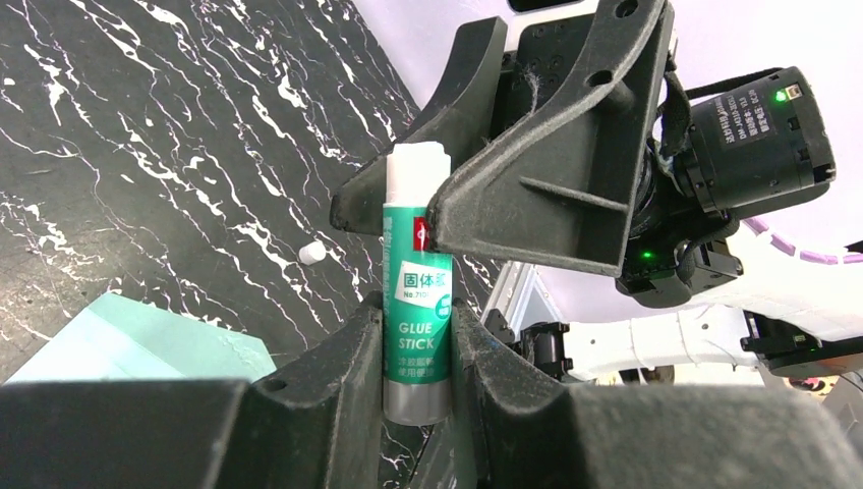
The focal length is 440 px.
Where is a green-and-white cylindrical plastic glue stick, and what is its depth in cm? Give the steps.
Location: (417, 269)
Opposite edges: (417, 144), (417, 425)
Size in pixels = 425 − 144 = 281 px
Actual size ≈ 7.6 cm
Depth = focal length × actual size / size in pixels = 440 × 7.6 / 281 = 11.9 cm
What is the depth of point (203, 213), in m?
0.398
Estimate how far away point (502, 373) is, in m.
0.082
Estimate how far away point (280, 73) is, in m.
0.516
